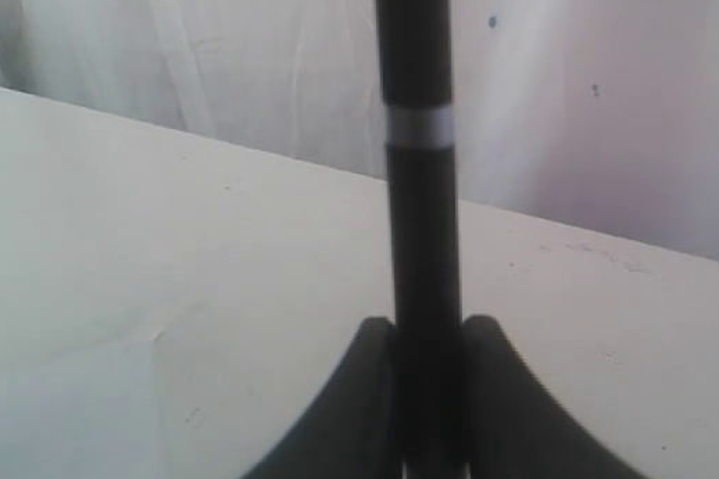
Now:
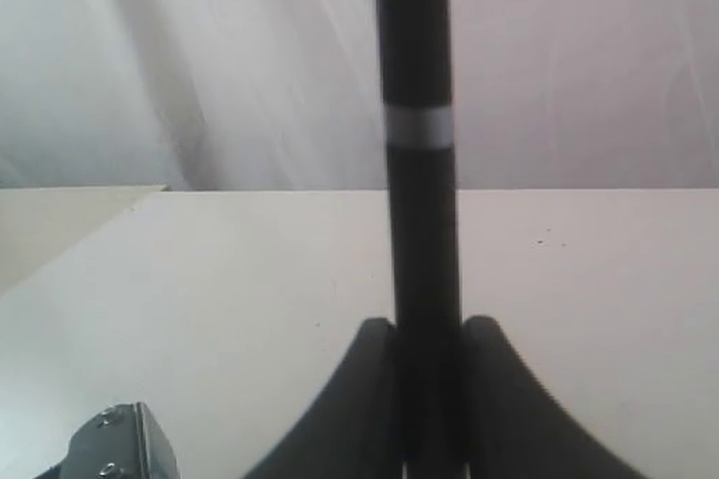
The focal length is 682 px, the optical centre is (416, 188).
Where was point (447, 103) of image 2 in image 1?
moved
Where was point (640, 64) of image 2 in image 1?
[356, 73]
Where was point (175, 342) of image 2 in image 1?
out of view
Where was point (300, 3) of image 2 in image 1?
out of view
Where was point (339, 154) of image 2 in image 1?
[137, 82]
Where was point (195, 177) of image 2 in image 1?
[9, 70]
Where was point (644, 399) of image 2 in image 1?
[218, 304]
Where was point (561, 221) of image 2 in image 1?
[255, 179]
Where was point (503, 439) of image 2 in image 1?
on the gripper
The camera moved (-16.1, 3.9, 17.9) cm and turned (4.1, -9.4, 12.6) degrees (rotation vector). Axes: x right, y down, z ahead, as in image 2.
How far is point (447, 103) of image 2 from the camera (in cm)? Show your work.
Same point in image 1: it moved, so can't triangulate
Depth by eye ≈ 8.9 cm
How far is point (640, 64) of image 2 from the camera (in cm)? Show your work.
Same point in image 1: (356, 73)
Lens distortion: small
Corrected for the turn = (356, 73) rotated by (-4.1, 9.4, -12.6) degrees = (449, 126)
Disparity in x = 449 − 640 = -191 px
Pixels from centre = 449 − 416 = 33 px
Depth = (focal length × move right − pixels from centre × move ahead) ÷ disparity = (682 × (-16.1) − 33 × 17.9) ÷ (-191) = (-10980.2 − 590.7) ÷ (-191) = -11570.9 ÷ (-191) = 60.6 cm
